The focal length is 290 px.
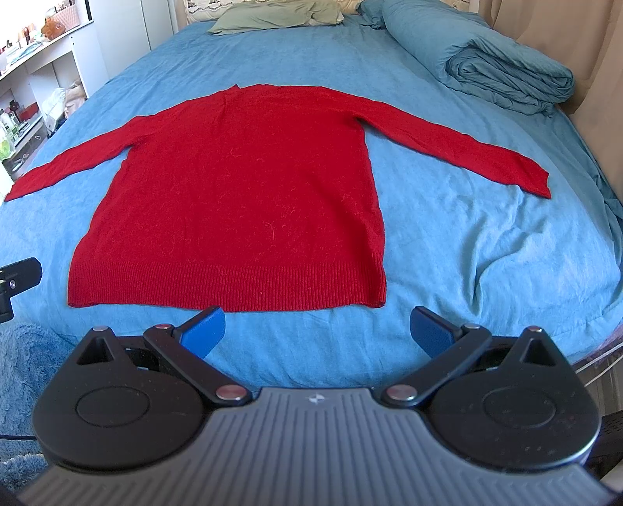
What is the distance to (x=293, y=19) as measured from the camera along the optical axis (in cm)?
112.9

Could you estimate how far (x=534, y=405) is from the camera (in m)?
0.043

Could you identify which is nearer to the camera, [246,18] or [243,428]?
[243,428]

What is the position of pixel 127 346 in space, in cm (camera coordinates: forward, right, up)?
(7.5, -6.1, -3.3)

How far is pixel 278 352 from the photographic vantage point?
0.205m

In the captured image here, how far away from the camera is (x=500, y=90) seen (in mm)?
599

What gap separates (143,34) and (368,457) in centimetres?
204.1

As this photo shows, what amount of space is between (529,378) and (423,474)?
0.130 feet

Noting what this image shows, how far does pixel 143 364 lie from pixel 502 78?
0.912 meters

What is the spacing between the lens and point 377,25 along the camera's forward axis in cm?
118.1

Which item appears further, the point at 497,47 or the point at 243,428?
the point at 497,47

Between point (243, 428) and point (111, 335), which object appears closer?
point (243, 428)

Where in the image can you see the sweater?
(241,187)

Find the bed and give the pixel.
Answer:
[467,234]

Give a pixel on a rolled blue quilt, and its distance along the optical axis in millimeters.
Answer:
[487, 58], 549 millimeters

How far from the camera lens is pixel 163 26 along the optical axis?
1.344m

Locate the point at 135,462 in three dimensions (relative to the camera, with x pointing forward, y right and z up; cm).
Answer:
(3.2, -3.1, -3.8)

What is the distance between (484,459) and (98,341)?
0.352 feet

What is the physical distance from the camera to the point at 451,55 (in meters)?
0.595

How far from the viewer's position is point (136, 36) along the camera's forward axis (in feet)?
3.608
